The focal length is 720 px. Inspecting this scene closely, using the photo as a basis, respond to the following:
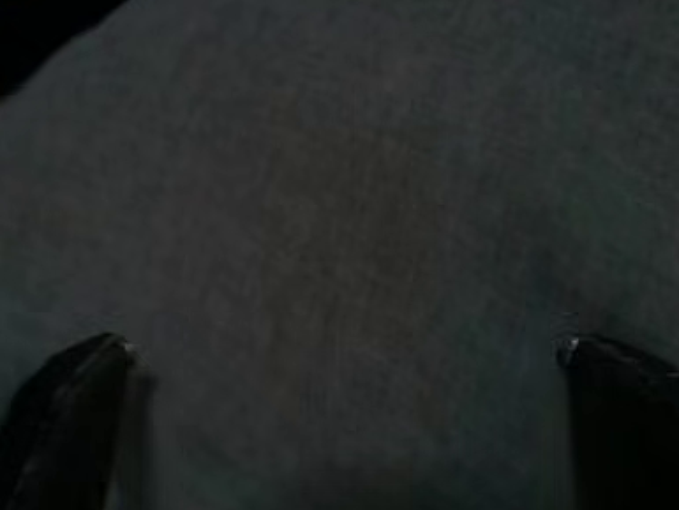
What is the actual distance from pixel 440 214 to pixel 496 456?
0.039 metres

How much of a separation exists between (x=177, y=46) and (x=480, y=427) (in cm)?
10.1

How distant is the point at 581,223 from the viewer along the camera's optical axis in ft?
0.381

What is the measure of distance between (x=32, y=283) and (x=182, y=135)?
4.1cm

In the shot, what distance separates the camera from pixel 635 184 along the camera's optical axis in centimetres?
11.8

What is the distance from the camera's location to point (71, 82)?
15.3 centimetres

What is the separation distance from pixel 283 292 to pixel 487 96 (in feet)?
0.163

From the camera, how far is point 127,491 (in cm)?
11.6

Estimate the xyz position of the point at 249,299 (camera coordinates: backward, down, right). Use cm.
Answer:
(-12.6, 0.8, -1.6)

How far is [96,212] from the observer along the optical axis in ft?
0.450

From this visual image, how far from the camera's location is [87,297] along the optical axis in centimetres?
13.0

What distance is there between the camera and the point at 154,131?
0.470 feet

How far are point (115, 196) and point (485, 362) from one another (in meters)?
0.076

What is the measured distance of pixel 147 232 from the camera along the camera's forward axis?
0.134 meters

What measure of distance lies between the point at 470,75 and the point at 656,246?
0.044 metres

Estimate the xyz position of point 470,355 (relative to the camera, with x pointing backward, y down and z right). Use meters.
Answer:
(-0.114, 0.016, 0.020)

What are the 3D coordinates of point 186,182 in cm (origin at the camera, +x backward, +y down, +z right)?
(-13.6, -1.4, -2.9)

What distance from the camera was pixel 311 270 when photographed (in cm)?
12.2
